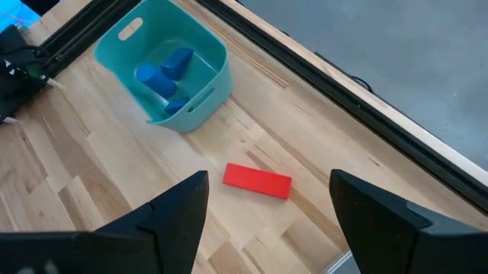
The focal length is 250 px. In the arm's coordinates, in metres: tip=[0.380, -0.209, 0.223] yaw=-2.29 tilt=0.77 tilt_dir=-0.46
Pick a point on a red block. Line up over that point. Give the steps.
Red block: at (268, 183)
Going straight down, the gripper lands at: (300, 215)
Error right in the picture ~ -0.037 m
Error up in the picture ~ 0.041 m
Picture right, in the arm's axes = (cos(yaw), sin(yaw)) = (cos(-2.29), sin(-2.29)) = (-0.659, -0.752)
Picture up, in the arm's axes = (-sin(yaw), cos(yaw)) = (0.752, -0.659)
Move = error right * picture right + error up * picture up = -0.037 * (-0.659, -0.752) + 0.041 * (0.752, -0.659) = (0.055, 0.001) m
New position = tip + move = (0.380, -0.209) + (0.055, 0.001) = (0.435, -0.208) m
Distance to move = sqrt(0.055**2 + 0.001**2) = 0.055 m
Lined up to begin with (within 0.02 m)? 0.055 >= 0.02, so no
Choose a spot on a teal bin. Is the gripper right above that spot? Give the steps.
Teal bin: at (170, 30)
Going straight down, the gripper lands at: (300, 215)
Error right in the picture ~ -0.202 m
Error up in the picture ~ 0.313 m
Picture right, in the arm's axes = (cos(yaw), sin(yaw)) = (cos(-2.29), sin(-2.29)) = (-0.659, -0.752)
Picture up, in the arm's axes = (-sin(yaw), cos(yaw)) = (0.752, -0.659)
Move = error right * picture right + error up * picture up = -0.202 * (-0.659, -0.752) + 0.313 * (0.752, -0.659) = (0.368, -0.054) m
New position = tip + move = (0.380, -0.209) + (0.368, -0.054) = (0.748, -0.263) m
Distance to move = sqrt(0.368**2 + (-0.054)**2) = 0.372 m
Lined up (within 0.02 m)? 0.372 >= 0.02, so no
